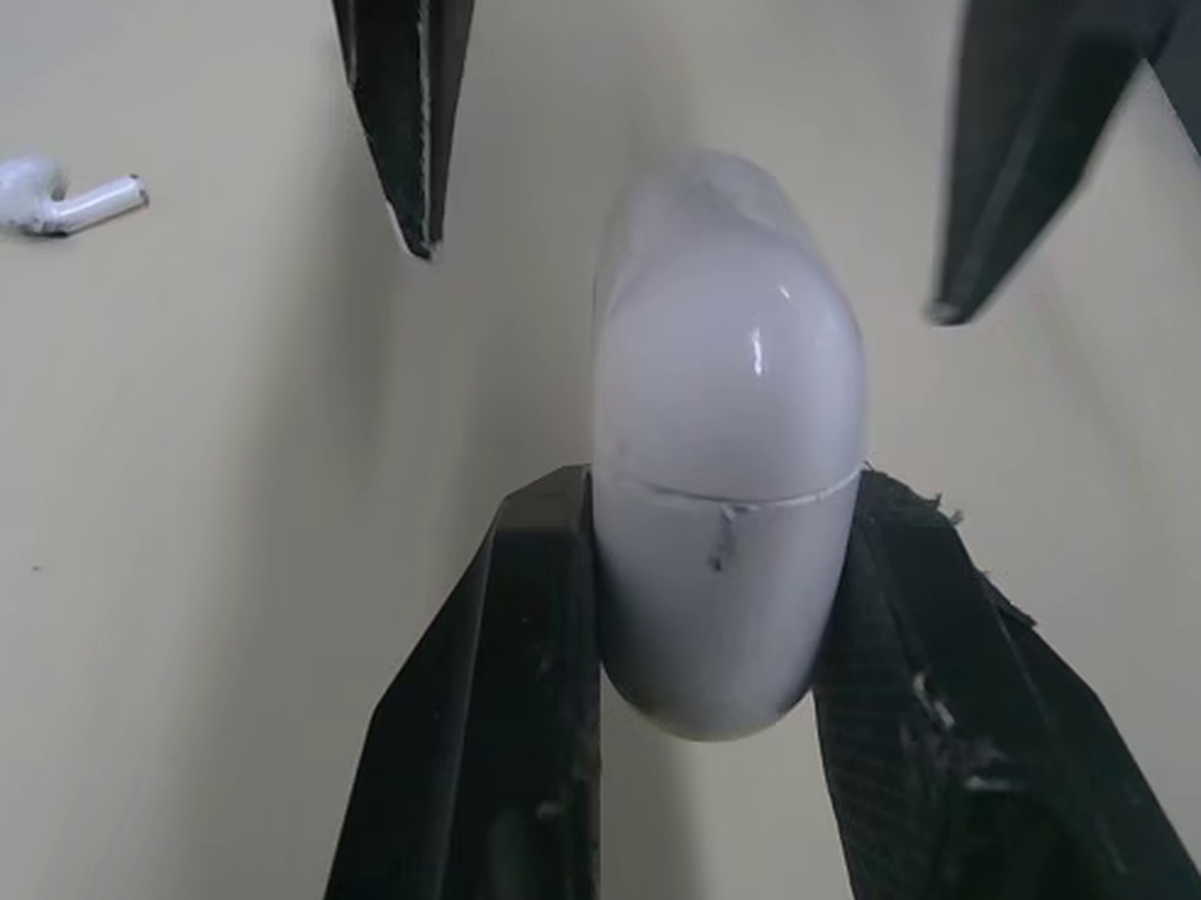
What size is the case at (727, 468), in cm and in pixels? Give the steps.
Actual size ≈ 4.9 cm
Edges: (719, 741), (737, 158)
Apparent size = √((737 - 719)² + (741 - 158)²) = 583 px
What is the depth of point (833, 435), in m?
0.065
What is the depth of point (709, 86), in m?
0.246
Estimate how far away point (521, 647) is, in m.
0.064
